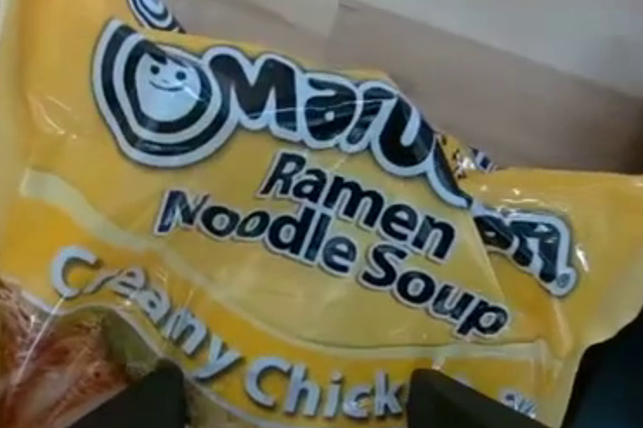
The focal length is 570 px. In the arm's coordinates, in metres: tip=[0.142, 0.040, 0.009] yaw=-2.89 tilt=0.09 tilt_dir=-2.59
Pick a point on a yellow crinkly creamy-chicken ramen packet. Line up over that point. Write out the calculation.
Yellow crinkly creamy-chicken ramen packet: at (290, 278)
Going straight down, the gripper lands at: (302, 390)
Gap right in the image ≈ -0.003 m
Gap up in the image ≈ 0.025 m
Image right, in the arm's axes = (cos(yaw), sin(yaw)) = (cos(-2.89), sin(-2.89)) = (-0.969, -0.249)
Image up, in the arm's axes = (-sin(yaw), cos(yaw)) = (0.249, -0.969)
Move = gap right × image right + gap up × image up = -0.003 × (-0.969, -0.249) + 0.025 × (0.249, -0.969) = (0.009, -0.023) m
New position = tip + move = (0.142, 0.040) + (0.009, -0.023) = (0.151, 0.017) m
Distance to move = √(0.009² + (-0.023)²) = 0.025 m
Lined up before the move (within 0.02 m)? 0.025 ≥ 0.02, so no
